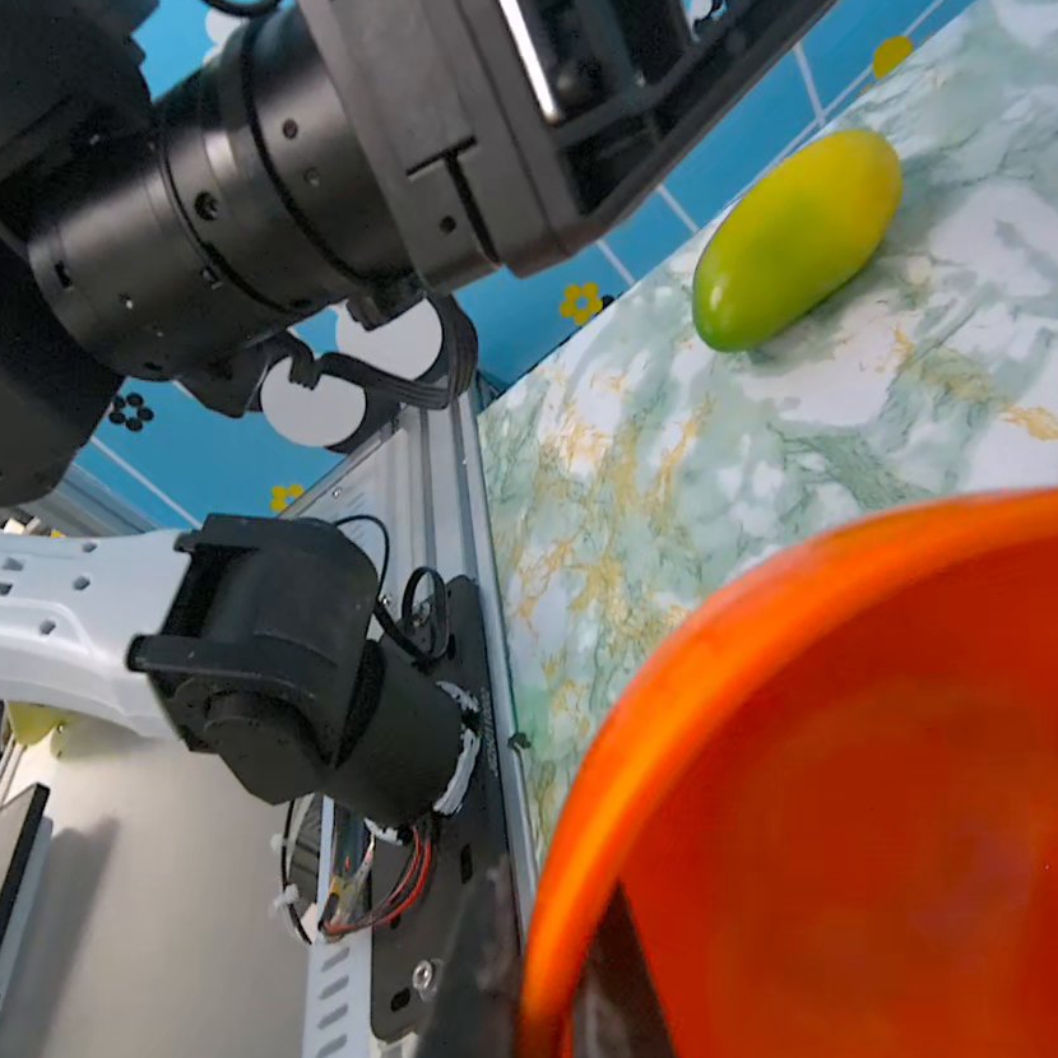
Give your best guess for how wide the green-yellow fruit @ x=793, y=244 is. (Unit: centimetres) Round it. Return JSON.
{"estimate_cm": 6}
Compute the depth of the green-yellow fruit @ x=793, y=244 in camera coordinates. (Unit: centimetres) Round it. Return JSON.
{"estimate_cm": 40}
